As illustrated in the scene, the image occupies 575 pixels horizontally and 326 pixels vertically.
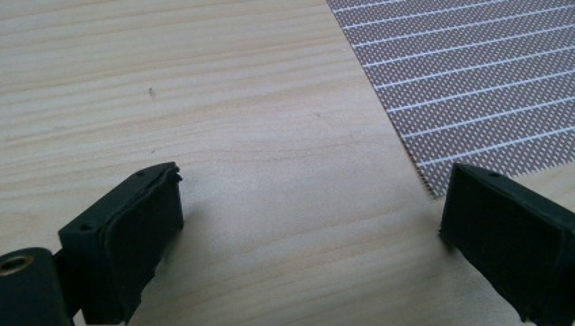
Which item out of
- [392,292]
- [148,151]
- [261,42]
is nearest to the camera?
[392,292]

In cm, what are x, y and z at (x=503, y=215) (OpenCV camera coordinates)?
(4.9, 1.2, 6.7)

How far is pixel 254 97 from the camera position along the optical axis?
12.2cm

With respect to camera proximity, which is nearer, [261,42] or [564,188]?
[564,188]

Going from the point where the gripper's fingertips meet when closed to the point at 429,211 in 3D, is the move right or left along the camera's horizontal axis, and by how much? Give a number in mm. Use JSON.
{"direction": "right", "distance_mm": 38}

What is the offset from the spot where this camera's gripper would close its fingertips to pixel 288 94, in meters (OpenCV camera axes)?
(-0.009, -0.036, 0.009)

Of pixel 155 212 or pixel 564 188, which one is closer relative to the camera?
pixel 155 212

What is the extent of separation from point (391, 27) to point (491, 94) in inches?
2.13

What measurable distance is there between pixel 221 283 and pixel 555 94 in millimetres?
151

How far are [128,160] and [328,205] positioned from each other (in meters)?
0.075

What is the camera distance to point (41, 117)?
0.384 ft

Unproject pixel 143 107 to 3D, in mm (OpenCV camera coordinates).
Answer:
(-59, -22, 119)

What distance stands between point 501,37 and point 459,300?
4.86 inches

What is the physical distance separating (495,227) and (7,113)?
0.567 ft

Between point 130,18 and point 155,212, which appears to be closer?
point 155,212

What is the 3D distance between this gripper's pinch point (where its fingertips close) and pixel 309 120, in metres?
0.025

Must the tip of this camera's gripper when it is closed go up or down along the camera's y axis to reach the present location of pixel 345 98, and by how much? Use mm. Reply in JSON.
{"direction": "up", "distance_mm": 34}

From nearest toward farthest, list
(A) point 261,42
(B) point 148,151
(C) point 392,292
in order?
(C) point 392,292 → (B) point 148,151 → (A) point 261,42

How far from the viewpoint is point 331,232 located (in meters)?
0.096

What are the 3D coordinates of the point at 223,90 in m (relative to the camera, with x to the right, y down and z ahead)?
(-0.027, -0.031, 0.123)

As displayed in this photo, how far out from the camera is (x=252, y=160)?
10.8cm

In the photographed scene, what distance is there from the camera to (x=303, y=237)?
3.75 inches

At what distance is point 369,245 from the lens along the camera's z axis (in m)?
0.094

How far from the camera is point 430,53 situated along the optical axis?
0.437 ft

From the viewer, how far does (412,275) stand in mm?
90

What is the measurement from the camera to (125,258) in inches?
2.44

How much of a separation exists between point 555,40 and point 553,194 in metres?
0.083
